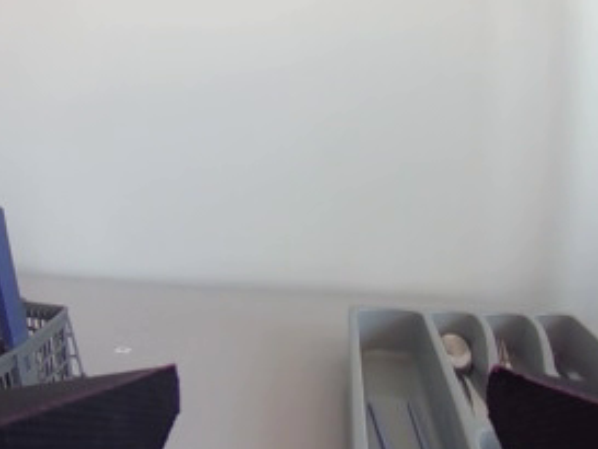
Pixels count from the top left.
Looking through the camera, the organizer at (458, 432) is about 34.1 cm away.
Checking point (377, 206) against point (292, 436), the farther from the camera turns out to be point (377, 206).
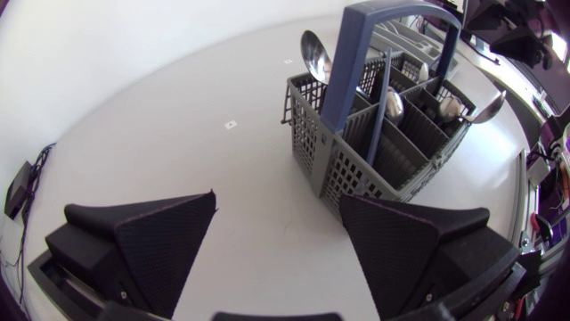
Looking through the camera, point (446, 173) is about 23.8 cm away.
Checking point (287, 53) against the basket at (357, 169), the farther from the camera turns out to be point (287, 53).
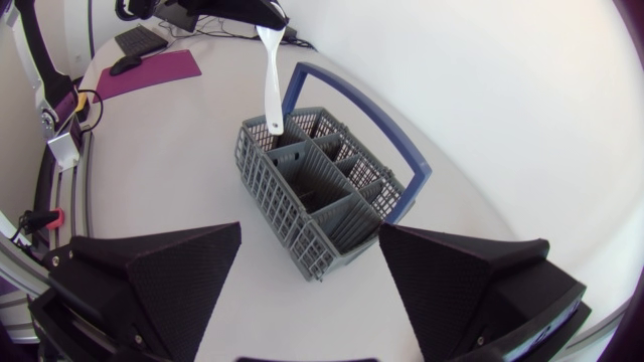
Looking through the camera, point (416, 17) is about 57.2 cm away.
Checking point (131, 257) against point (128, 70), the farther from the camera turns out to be point (128, 70).
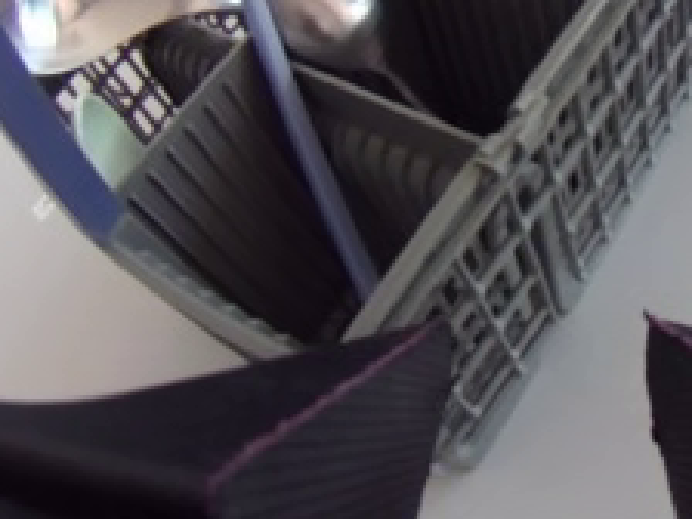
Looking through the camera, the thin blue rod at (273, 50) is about 16.8 cm away.
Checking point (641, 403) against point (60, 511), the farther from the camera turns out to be point (641, 403).
